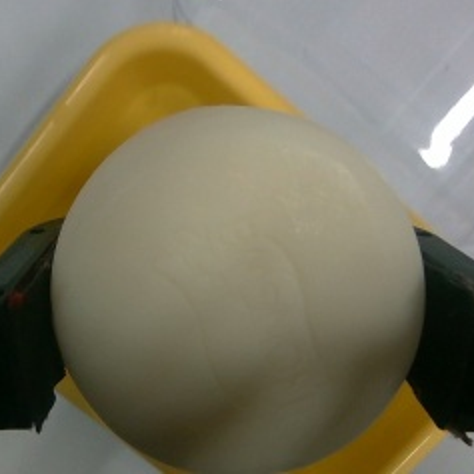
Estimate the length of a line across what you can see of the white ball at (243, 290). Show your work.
True size ≈ 6.5 cm
Endpoints: (53, 290), (423, 290)
Size in the image = 423 - 53 = 370 px
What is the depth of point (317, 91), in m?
0.135
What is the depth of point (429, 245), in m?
0.084
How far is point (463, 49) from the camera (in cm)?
13.3
